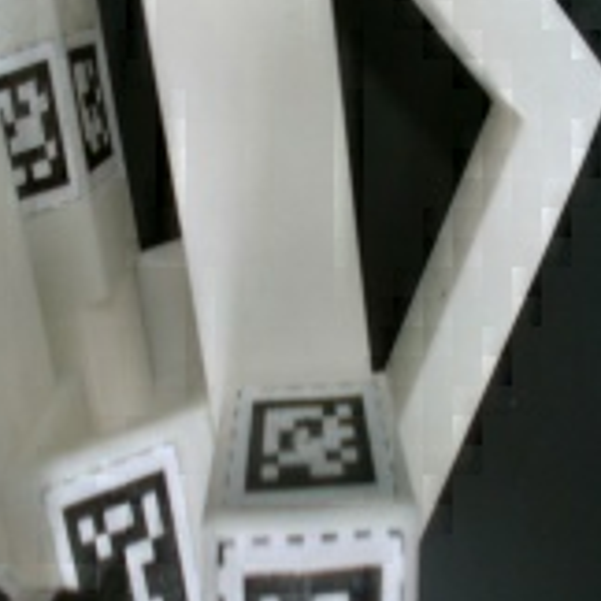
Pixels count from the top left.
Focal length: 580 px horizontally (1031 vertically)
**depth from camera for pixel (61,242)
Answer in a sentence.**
Pixel (61,242) lies at roughly 166 mm from the camera.

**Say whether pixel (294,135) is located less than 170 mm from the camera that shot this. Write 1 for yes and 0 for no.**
1

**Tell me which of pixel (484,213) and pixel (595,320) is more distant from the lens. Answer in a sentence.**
For pixel (484,213) versus pixel (595,320), the deeper object is pixel (595,320).

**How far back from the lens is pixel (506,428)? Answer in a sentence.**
From the viewpoint of this photo, pixel (506,428) is 219 mm away.

